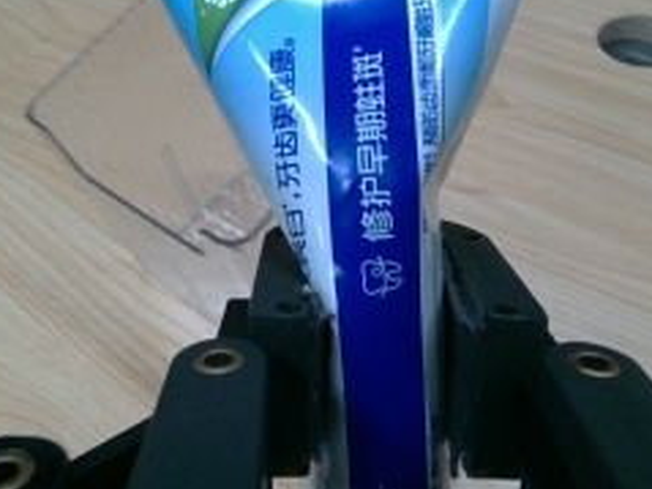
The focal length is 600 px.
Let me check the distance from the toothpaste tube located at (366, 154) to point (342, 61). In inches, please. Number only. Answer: 0.5
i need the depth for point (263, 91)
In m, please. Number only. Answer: 0.082
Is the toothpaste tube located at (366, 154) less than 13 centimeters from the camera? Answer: yep
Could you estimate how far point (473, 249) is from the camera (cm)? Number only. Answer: 9.5
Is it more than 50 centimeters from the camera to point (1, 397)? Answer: nope
